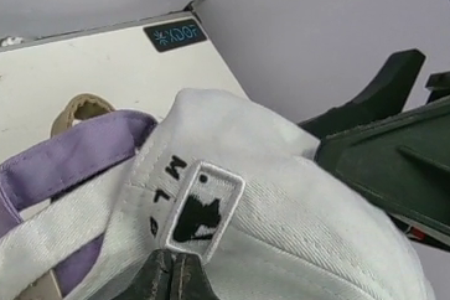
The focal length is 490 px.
The white hat seen at (222, 185) sits 15 centimetres from the camera.
Relative to the gripper, the white hat seen at (222, 185) is on the right.
